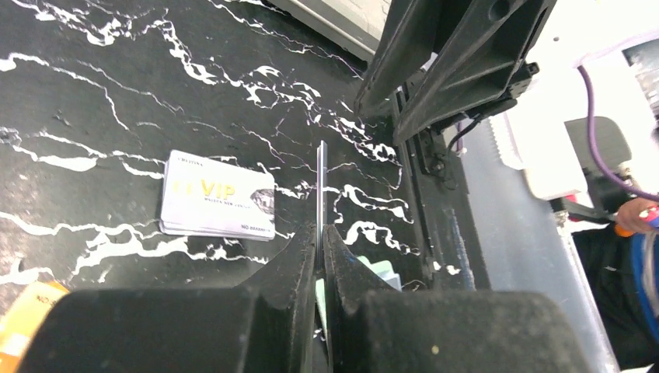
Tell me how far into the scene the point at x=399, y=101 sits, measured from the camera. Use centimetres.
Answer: 46.9
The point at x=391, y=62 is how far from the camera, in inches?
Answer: 7.8
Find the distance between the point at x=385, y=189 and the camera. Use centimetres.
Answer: 39.6
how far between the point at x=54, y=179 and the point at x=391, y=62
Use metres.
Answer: 0.211
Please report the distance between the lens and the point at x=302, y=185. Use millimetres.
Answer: 319
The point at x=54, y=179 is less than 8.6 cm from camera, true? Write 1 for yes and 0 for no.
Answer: 0
